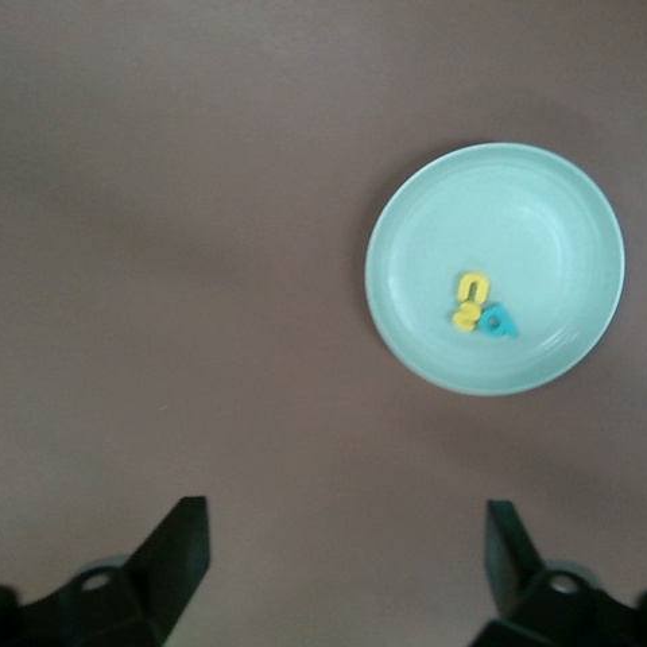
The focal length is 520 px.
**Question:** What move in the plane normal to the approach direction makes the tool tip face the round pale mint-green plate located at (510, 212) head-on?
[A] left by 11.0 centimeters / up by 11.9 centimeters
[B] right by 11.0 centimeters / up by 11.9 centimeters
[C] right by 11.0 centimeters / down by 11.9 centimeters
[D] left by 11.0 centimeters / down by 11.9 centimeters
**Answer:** [B] right by 11.0 centimeters / up by 11.9 centimeters

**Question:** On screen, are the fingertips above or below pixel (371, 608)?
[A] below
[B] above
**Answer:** [B] above

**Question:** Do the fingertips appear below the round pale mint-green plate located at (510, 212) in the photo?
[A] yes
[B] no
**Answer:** [A] yes

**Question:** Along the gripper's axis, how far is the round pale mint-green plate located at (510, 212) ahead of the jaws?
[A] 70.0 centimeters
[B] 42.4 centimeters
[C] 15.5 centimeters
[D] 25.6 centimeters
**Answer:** [D] 25.6 centimeters

